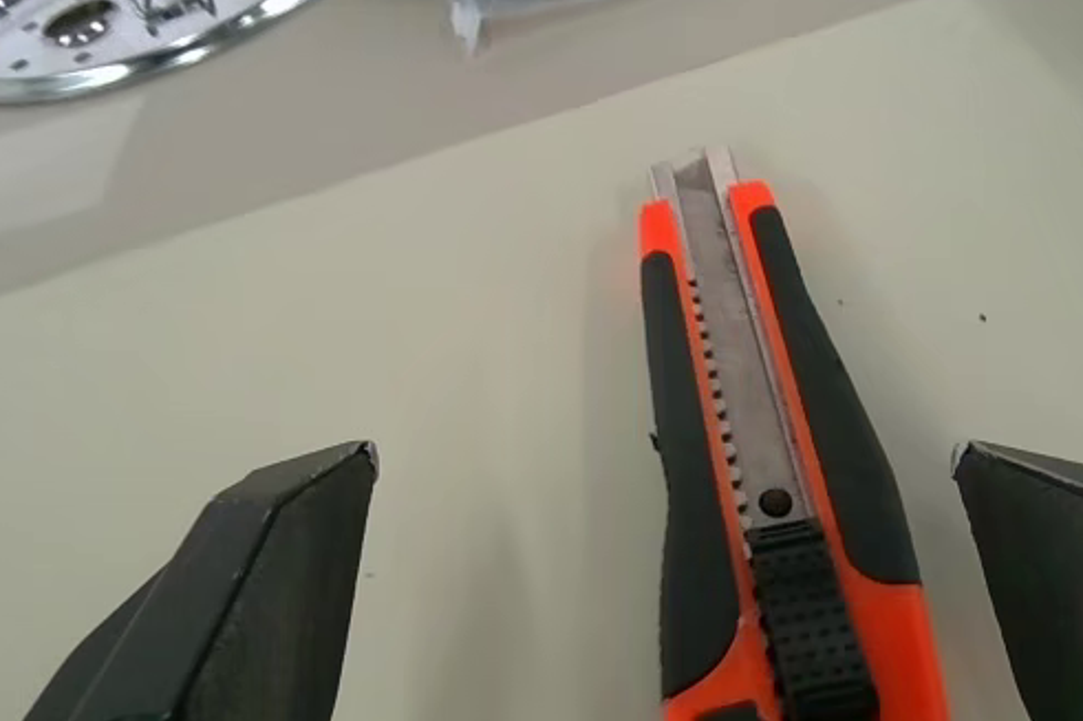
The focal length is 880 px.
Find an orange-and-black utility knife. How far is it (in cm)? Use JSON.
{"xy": [801, 673], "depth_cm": 11.5}
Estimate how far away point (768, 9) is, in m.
0.249
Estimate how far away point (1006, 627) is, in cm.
9.3
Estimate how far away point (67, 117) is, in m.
0.317
